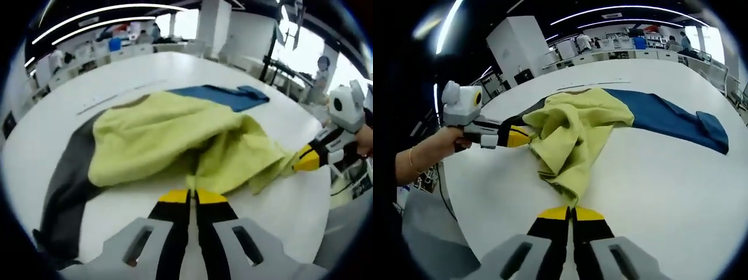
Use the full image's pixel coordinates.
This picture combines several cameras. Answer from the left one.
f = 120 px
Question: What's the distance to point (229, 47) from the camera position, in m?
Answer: About 3.606 m

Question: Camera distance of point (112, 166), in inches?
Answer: About 4.7 in

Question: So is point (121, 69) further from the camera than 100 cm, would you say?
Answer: Nope

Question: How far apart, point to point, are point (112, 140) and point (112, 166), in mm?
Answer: About 58 mm

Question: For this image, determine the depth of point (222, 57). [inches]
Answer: About 110.1 in

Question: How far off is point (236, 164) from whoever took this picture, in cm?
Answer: About 13.1 cm

